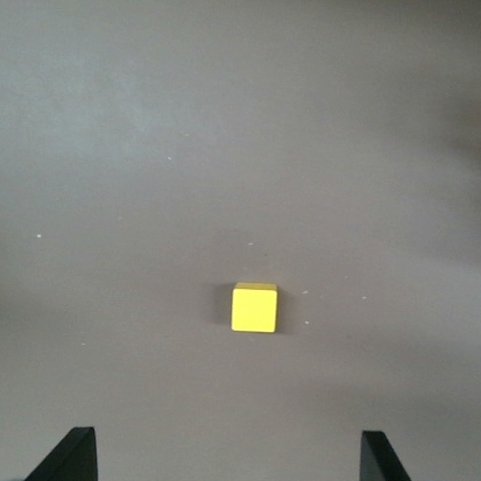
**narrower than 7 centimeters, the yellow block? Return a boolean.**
true

